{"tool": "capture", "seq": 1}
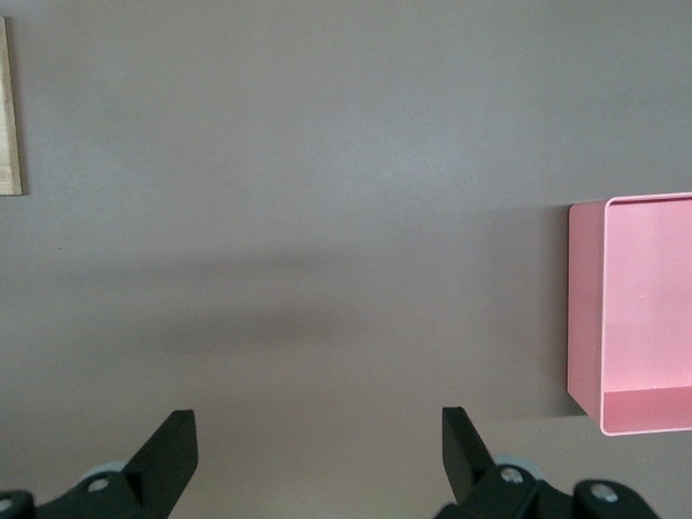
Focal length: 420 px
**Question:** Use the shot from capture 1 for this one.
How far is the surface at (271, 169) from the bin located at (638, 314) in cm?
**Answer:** 59.2 centimeters.

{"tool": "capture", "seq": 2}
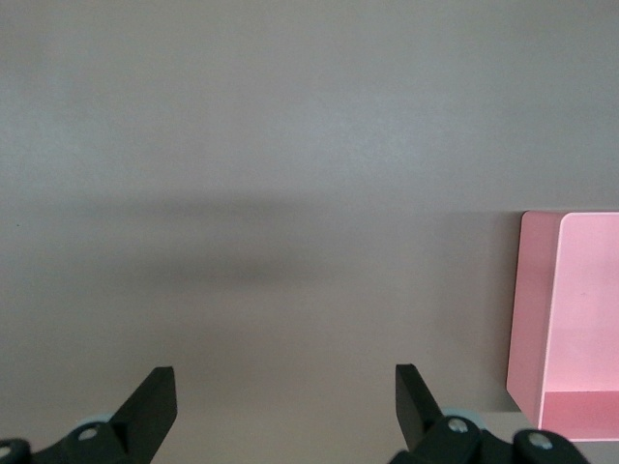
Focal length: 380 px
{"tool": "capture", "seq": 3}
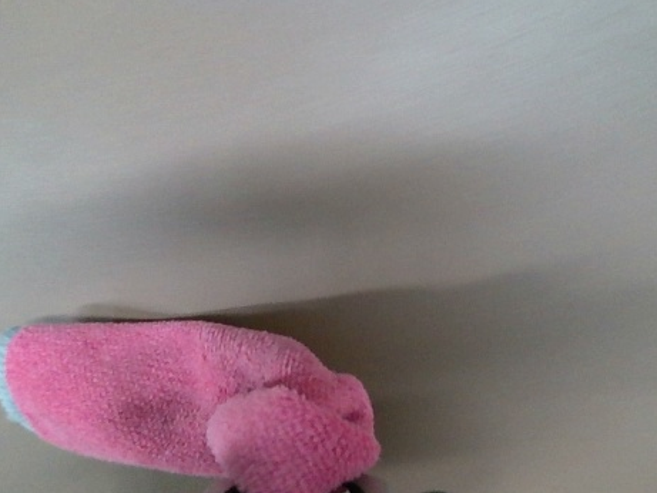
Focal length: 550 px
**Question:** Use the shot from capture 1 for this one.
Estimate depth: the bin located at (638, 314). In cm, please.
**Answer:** 63.3 centimeters.

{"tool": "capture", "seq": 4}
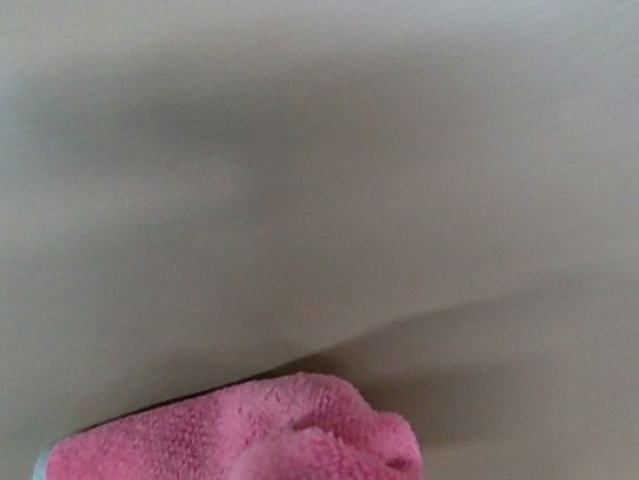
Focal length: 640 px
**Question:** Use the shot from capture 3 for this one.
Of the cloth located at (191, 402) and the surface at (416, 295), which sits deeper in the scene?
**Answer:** The surface at (416, 295).

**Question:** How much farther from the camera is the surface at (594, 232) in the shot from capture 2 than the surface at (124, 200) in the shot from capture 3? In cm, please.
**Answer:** 37.3 centimeters.

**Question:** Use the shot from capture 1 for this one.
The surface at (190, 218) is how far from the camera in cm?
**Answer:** 60.1 centimeters.

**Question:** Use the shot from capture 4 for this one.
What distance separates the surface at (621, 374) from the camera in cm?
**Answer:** 17.7 centimeters.

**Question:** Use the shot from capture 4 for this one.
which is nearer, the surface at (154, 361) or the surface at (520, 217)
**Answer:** The surface at (520, 217).

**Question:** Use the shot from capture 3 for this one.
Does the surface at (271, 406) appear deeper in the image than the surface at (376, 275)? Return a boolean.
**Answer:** False

